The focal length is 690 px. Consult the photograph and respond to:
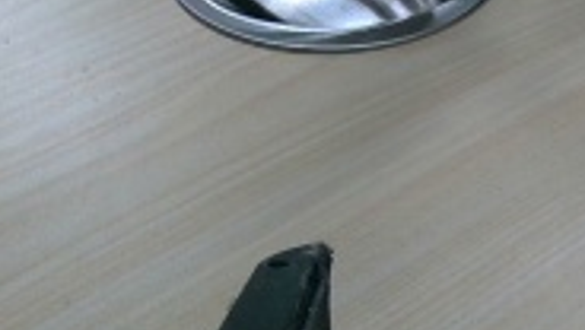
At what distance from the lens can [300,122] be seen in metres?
0.270

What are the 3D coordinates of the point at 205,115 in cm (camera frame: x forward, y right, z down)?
(27.8, -3.2, -1.8)

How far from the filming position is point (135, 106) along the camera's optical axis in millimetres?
287

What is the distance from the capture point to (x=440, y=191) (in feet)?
0.777

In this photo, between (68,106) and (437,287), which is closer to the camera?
(437,287)

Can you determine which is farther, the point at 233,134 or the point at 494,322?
the point at 233,134

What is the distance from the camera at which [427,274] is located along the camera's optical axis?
215 millimetres

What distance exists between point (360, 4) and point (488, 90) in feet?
0.226

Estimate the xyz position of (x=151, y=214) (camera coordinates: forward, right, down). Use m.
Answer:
(0.247, -0.047, 0.018)

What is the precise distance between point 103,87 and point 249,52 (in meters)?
0.060

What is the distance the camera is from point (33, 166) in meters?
0.271

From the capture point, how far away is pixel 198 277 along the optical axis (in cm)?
22.6

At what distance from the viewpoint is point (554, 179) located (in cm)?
23.3

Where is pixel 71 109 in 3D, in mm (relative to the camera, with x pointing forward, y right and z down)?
(291, -83, -20)

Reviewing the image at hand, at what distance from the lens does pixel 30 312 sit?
0.228m

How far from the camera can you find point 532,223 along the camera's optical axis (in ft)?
0.729

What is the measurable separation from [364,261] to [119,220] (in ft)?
0.281

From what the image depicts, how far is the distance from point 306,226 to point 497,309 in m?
0.070

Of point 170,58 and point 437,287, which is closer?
point 437,287

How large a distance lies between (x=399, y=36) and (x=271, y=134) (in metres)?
0.071

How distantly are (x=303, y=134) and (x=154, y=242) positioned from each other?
6.7 cm
